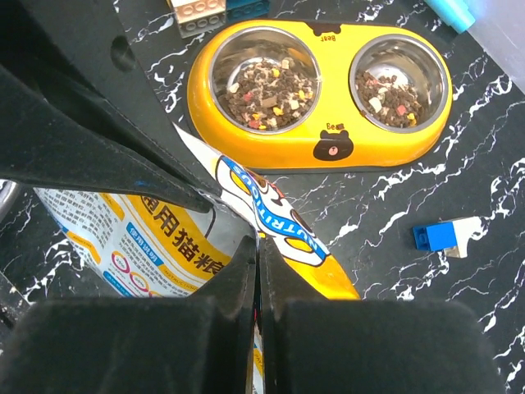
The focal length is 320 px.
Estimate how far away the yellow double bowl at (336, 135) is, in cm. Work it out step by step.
True size ≈ 34.7 cm
Edge pixels: (187, 96), (451, 96)
Apparent size = 451 − 187 = 264 px
Depth = focal length × true size ÷ apparent size = 320 × 34.7 ÷ 264 = 42.1 cm
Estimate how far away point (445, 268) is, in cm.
44.4
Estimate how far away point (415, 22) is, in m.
0.47
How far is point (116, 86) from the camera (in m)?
0.09
